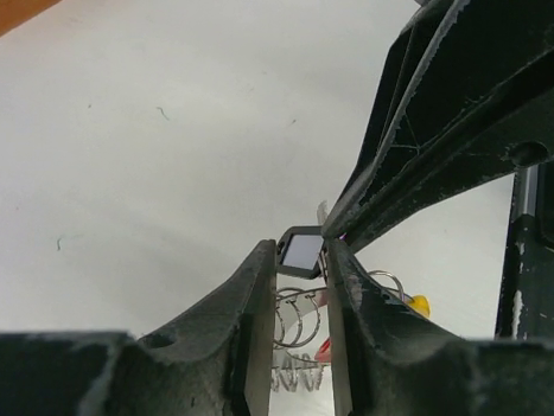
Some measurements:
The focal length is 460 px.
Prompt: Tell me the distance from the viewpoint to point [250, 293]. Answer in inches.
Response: about 3.9 in

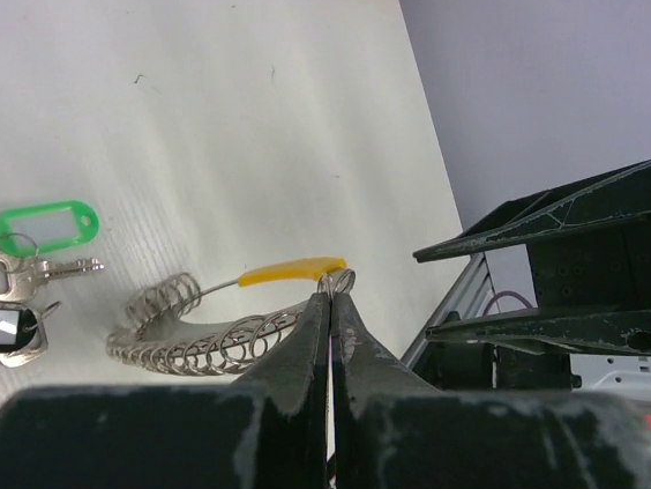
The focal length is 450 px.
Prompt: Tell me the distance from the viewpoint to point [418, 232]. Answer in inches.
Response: about 22.6 in

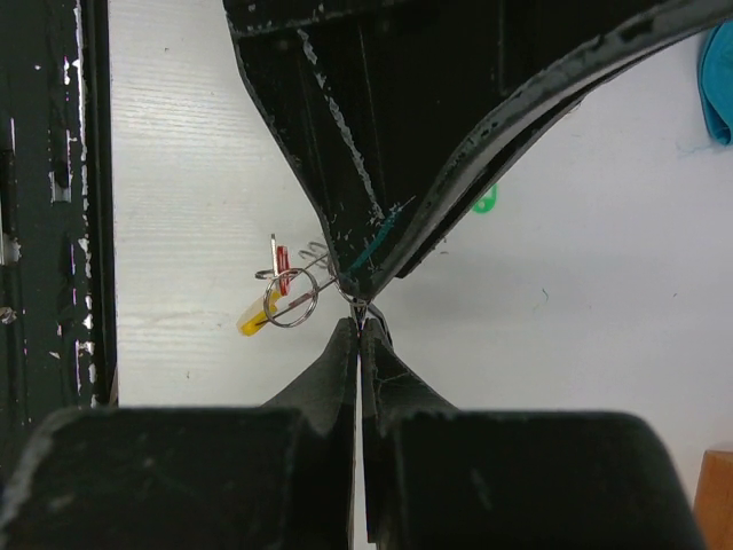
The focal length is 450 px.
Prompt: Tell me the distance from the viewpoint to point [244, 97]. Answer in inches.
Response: about 11.4 in

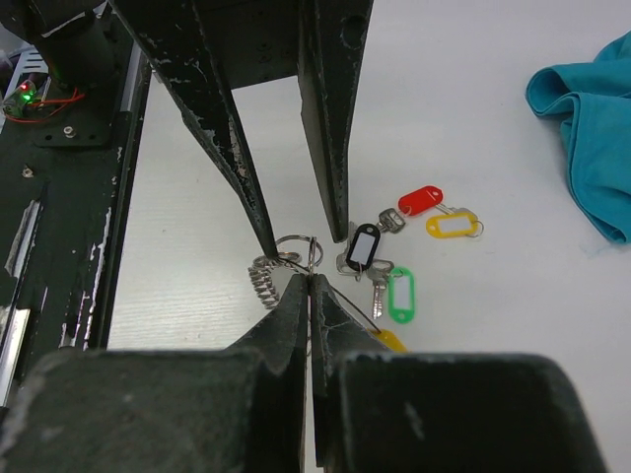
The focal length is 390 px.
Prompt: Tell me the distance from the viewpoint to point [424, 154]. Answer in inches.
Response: about 15.5 in

